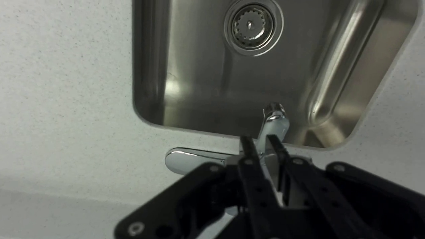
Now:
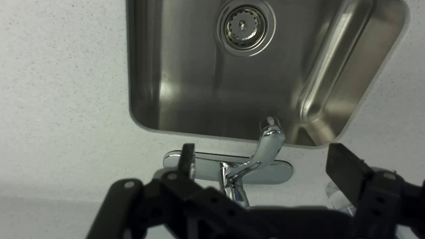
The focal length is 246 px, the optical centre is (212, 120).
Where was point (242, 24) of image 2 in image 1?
[249, 23]
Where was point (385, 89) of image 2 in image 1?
[398, 87]
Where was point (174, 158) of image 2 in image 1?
[178, 155]
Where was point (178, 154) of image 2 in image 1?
[181, 151]
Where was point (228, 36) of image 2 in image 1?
[236, 35]
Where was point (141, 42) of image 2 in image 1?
[148, 38]
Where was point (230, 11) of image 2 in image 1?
[238, 10]
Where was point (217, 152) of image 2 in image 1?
[221, 151]
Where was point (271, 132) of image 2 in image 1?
[275, 117]
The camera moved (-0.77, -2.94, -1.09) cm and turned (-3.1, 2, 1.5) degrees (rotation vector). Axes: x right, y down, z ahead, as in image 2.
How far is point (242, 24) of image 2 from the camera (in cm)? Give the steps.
In image 1: (249, 23)
Lens distortion: small
Without the rotation = (249, 23) rotated by (3.1, -2, -1.5) degrees = (238, 7)
Disparity in y = 7 − 24 = -17 px
Pixels from centre = 7 − 120 = -113 px
Depth = (focal length × move down − pixels from centre × move ahead) / disparity = (246 × (-2.94) − (-113) × (-1.09)) / (-17) = (-723.24 − 123.17) / (-17) = -846.41 / (-17) = 49.8 cm
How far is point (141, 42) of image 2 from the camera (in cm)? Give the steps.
In image 1: (148, 38)
Lens distortion: small
Without the rotation = (148, 38) rotated by (3.1, -2, -1.5) degrees = (135, 24)
Disparity in y = 24 − 42 = -18 px
Pixels from centre = 24 − 120 = -96 px
Depth = (focal length × move down − pixels from centre × move ahead) / disparity = (246 × (-2.94) − (-96) × (-1.09)) / (-18) = (-723.24 − 104.64) / (-18) = -827.88 / (-18) = 46.0 cm
